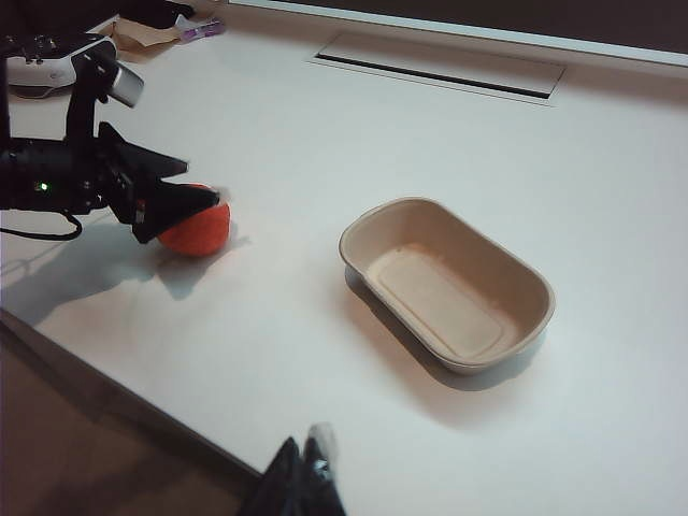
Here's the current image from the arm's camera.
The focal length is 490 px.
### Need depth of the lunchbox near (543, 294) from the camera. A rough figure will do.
0.39 metres

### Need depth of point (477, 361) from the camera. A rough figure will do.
0.35 metres

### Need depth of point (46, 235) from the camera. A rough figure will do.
0.56 metres

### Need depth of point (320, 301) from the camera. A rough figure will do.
0.46 metres

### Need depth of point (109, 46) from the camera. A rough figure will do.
0.85 metres

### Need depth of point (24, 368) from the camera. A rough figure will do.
1.42 metres

